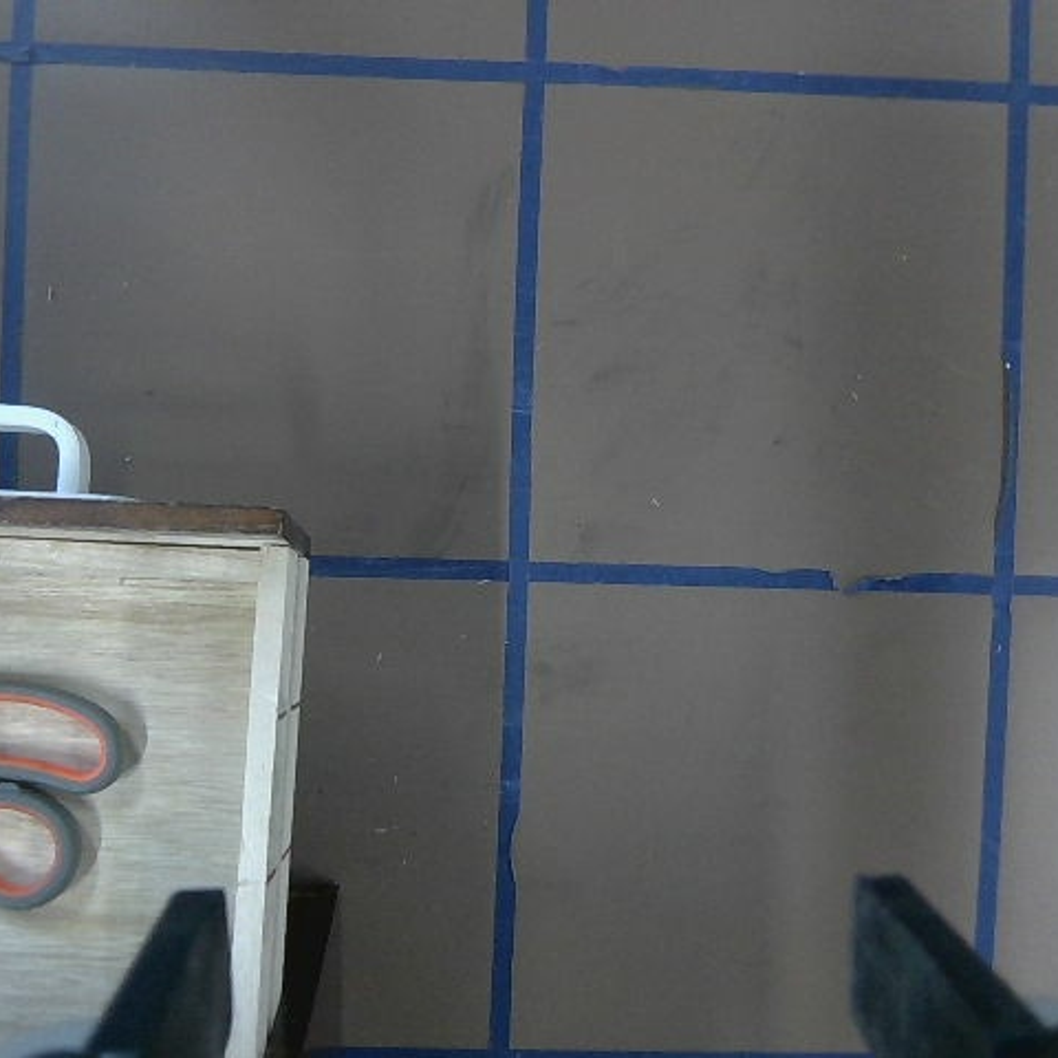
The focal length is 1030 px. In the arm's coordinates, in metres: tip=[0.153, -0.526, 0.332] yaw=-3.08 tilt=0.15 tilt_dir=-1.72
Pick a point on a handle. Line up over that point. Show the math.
Handle: at (3, 413)
Where the gripper would land: (463, 674)
Error right in the image ≈ -0.163 m
Error up in the image ≈ 0.110 m
Image right, in the arm's axes = (cos(yaw), sin(yaw)) = (cos(-3.08), sin(-3.08)) = (-0.998, -0.062)
Image up, in the arm's axes = (-sin(yaw), cos(yaw)) = (0.062, -0.998)
Move = error right × image right + error up × image up = -0.163 × (-0.998, -0.062) + 0.110 × (0.062, -0.998) = (0.169, -0.100) m
Goal = tip + move = (0.153, -0.526) + (0.169, -0.100) = (0.322, -0.626) m
Distance to move = √(0.169² + (-0.100)²) = 0.196 m
Lined up before the move (within 0.02 m)? 0.196 ≥ 0.02, so no
